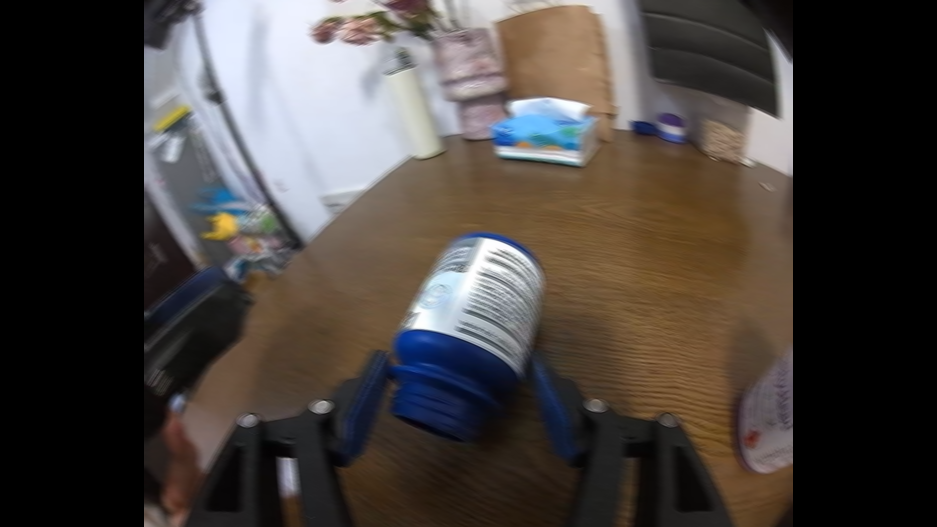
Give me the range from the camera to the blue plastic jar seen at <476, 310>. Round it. ~11 cm
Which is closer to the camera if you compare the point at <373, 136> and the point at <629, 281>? the point at <629, 281>
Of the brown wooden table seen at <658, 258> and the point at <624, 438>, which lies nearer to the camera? the point at <624, 438>
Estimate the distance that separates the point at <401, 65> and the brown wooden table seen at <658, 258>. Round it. ~48 cm
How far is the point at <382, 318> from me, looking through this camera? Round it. ~20 cm
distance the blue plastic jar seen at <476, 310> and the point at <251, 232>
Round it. ~175 cm
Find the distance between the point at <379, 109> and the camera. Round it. ~66 cm
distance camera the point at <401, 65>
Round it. ~37 cm
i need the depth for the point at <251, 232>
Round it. ~124 cm
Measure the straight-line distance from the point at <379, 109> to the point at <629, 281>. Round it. ~77 cm
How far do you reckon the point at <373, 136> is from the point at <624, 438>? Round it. ~88 cm
